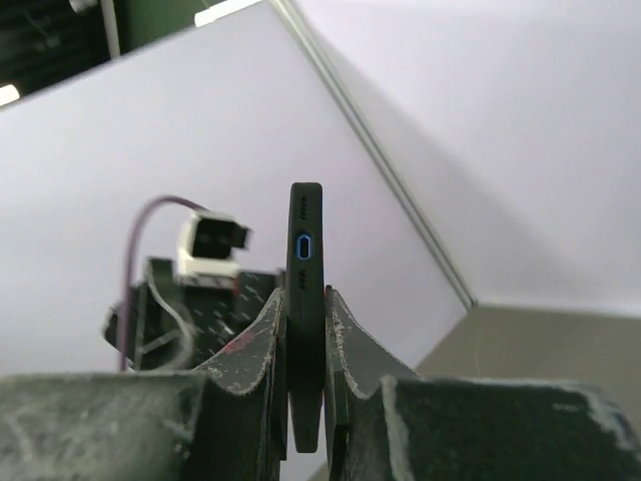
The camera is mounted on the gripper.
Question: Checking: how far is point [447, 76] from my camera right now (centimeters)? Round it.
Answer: Roughly 74 centimeters.

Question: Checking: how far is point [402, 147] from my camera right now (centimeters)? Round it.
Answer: Roughly 95 centimeters.

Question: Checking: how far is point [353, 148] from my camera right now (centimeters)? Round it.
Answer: Roughly 98 centimeters.

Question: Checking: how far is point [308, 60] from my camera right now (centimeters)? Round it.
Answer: Roughly 95 centimeters.

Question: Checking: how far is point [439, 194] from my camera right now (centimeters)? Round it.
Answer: Roughly 94 centimeters.

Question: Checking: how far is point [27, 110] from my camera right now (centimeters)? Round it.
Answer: Roughly 73 centimeters.

